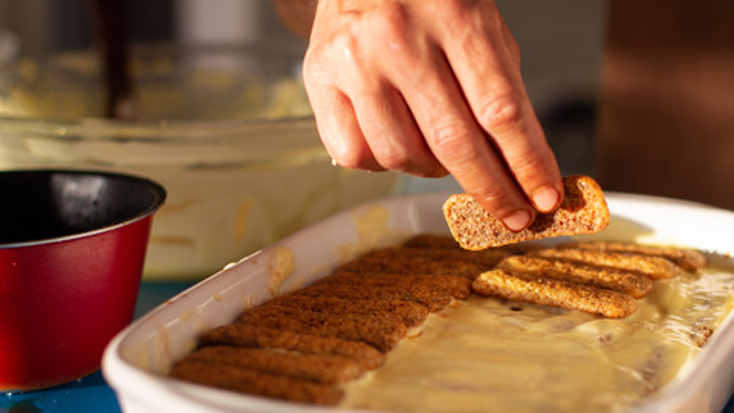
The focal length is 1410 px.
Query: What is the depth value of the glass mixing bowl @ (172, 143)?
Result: About 83.7 cm
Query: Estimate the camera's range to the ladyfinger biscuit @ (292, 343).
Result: About 67.0 cm
